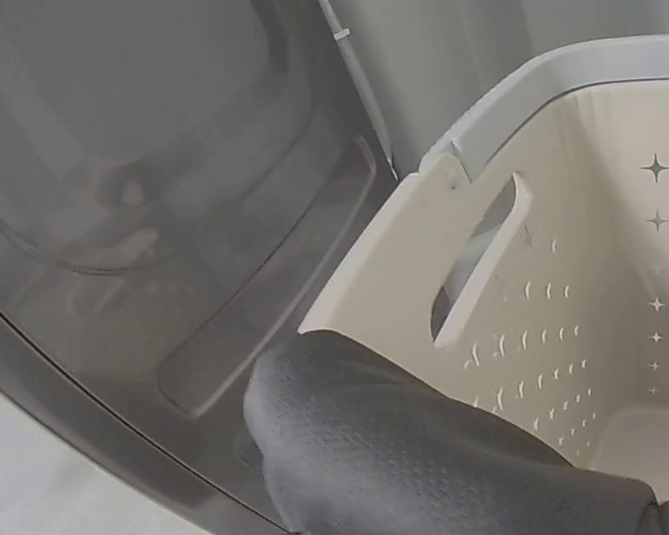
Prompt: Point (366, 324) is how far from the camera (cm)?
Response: 15.0

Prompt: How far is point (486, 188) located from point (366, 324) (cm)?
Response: 9.8

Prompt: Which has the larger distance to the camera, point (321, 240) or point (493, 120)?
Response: point (321, 240)

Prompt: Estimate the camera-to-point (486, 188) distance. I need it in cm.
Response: 20.4

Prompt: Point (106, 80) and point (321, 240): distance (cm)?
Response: 21.2

